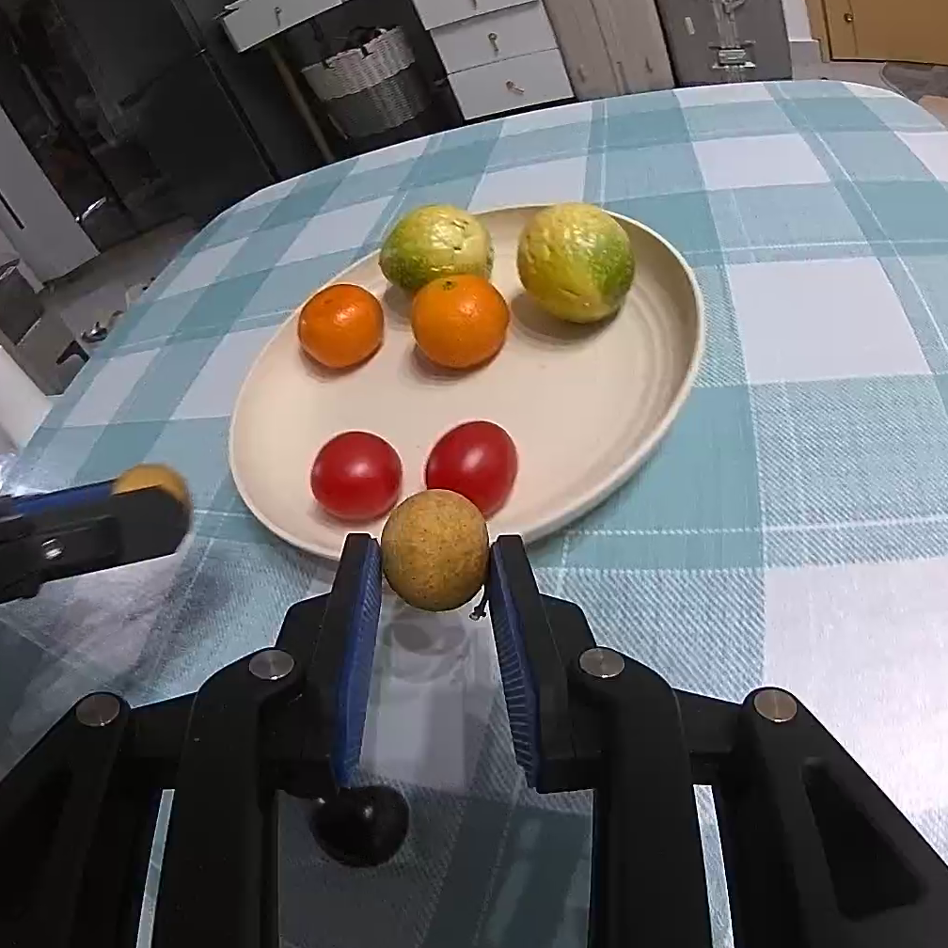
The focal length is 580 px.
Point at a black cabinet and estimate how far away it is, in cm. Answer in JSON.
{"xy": [104, 47], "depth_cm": 177.2}
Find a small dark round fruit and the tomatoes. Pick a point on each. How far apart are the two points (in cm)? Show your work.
Small dark round fruit: at (359, 824), depth ≈ 11.4 cm
Tomatoes: at (356, 475), depth ≈ 18.0 cm
Gap in the image plane ≈ 8.0 cm
Depth gap = 18.0 - 11.4 = 6.6 cm
Total distance = √(gap in the image plane² + depth gap²) = √(8.0² + 6.6²) = 10.4 cm
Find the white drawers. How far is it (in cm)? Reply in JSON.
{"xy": [483, 26], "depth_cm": 155.8}
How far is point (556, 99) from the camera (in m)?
1.697
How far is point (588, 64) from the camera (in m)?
1.571
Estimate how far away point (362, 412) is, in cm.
24.1
